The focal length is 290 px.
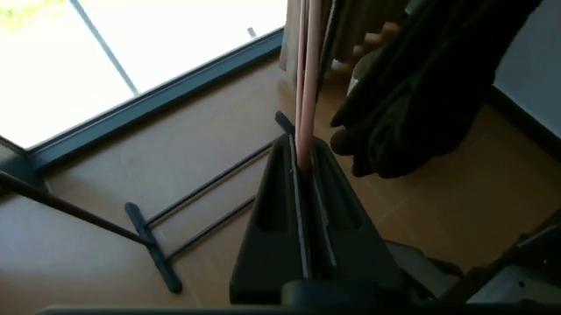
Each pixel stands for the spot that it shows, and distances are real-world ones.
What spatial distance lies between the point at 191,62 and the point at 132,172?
2.210 ft

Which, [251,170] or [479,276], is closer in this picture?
[479,276]

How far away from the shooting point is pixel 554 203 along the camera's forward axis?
124.2 cm

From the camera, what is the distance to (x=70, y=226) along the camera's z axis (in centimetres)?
113.9

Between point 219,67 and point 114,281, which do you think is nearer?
point 114,281

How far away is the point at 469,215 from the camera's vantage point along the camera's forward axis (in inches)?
47.83

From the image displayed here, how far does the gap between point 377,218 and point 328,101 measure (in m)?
0.605

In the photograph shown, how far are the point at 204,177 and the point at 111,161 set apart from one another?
42.9 centimetres

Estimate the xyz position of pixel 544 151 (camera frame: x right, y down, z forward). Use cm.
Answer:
(129.8, -2.0, 135.6)

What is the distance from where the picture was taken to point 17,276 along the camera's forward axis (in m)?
1.054

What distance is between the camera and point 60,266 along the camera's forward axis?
3.513ft

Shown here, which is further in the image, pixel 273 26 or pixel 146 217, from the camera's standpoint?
pixel 273 26

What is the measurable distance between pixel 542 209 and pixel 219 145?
1.456 meters

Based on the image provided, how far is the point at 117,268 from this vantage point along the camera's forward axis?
1.072 metres

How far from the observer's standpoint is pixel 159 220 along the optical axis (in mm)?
1149

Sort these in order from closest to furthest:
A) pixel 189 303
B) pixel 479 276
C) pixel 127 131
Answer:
pixel 479 276
pixel 189 303
pixel 127 131

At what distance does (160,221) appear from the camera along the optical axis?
1.146m

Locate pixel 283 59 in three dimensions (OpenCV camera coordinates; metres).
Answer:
(0.035, -0.478, 1.396)

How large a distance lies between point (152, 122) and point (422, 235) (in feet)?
4.303

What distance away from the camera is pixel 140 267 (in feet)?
3.522

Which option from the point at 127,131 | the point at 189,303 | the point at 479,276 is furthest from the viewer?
the point at 127,131

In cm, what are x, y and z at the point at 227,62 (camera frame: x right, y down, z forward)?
(-25.5, -49.1, 148.6)

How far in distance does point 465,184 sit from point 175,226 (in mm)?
1275
